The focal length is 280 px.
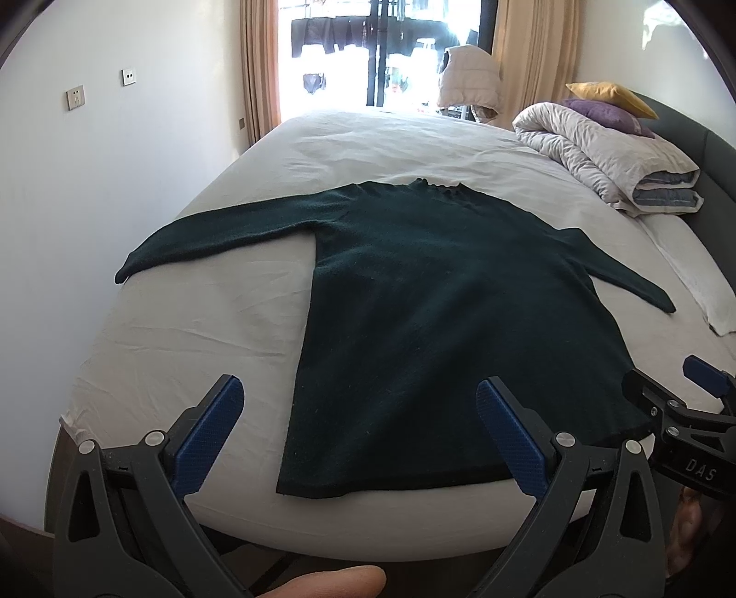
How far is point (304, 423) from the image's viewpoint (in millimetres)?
225

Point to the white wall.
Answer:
(92,184)

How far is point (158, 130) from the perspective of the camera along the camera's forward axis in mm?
941

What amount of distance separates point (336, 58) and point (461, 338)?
11.803 ft

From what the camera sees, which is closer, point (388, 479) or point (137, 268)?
point (388, 479)

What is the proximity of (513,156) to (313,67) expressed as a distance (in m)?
2.98

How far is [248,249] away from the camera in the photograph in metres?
0.39

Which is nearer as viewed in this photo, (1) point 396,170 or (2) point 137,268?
(2) point 137,268

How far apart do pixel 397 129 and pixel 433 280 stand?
2.862 feet

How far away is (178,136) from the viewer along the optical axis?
1.12 m

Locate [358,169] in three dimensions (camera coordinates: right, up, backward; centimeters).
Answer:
(-0.7, 29.5, -61.1)

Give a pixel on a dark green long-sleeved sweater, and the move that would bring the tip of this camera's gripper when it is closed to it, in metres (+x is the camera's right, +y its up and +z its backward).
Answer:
[441, 299], offset (0.096, 0.032, -0.202)

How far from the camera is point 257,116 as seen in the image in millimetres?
1837

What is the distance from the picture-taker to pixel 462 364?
27.4 centimetres

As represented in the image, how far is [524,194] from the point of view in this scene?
2.028ft

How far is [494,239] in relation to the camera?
43.5 cm

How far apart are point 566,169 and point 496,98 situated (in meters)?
1.09

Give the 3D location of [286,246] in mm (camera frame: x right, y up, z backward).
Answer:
(-109, 73, -397)

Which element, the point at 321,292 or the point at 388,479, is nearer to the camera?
the point at 388,479
